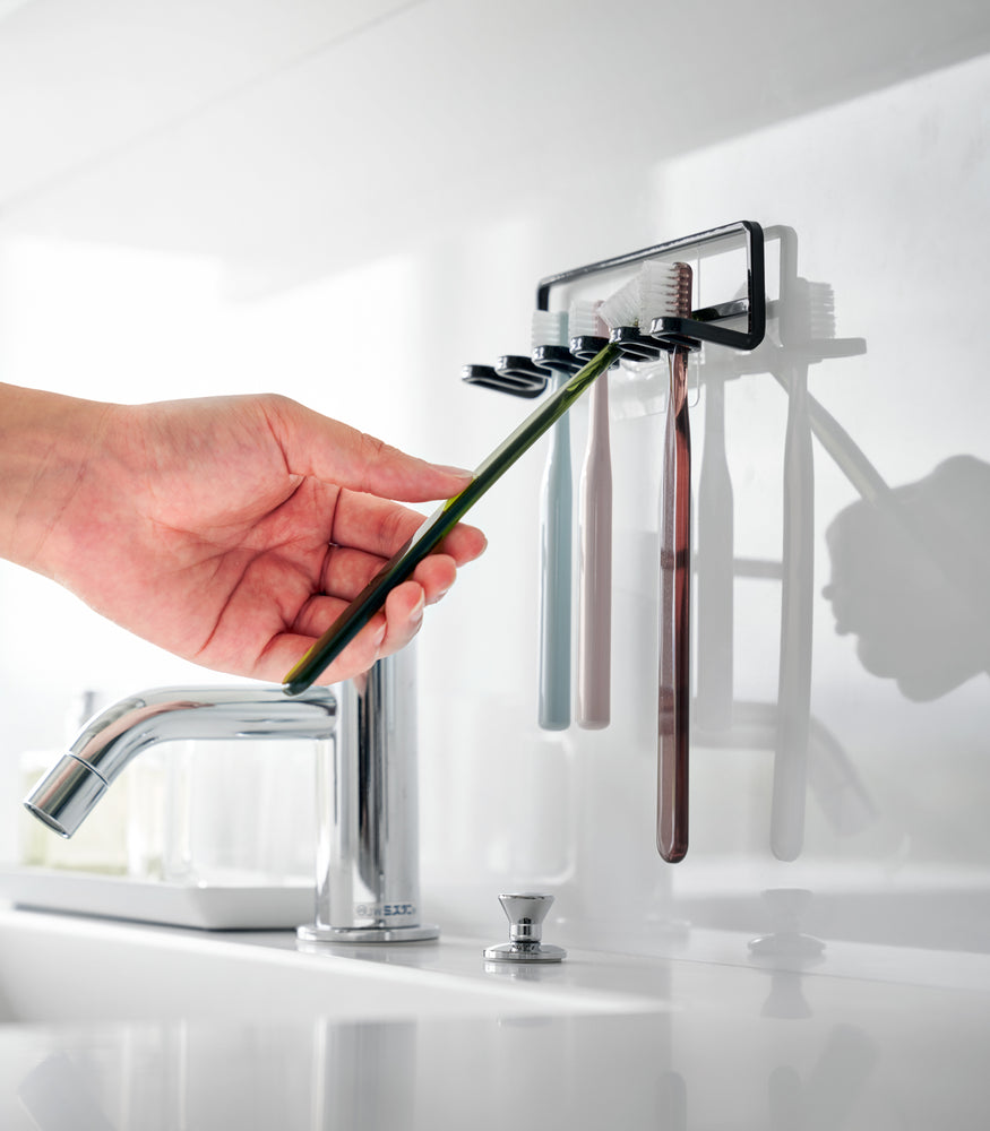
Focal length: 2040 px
Query: Which is nearer to the camera, would you say: the green toothbrush at (x=441, y=524) or the chrome faucet?
Result: the green toothbrush
Query: Which is nearer to the camera, would you say: pixel (x=343, y=861) or pixel (x=356, y=195)?
Result: pixel (x=343, y=861)
Query: How far back from the lens is the hanging toothbrush at (x=677, y=531)?
Result: about 27.1 inches
Query: Would you say pixel (x=389, y=744) sits under 10 inches away from the camera? Answer yes or no.
Result: no
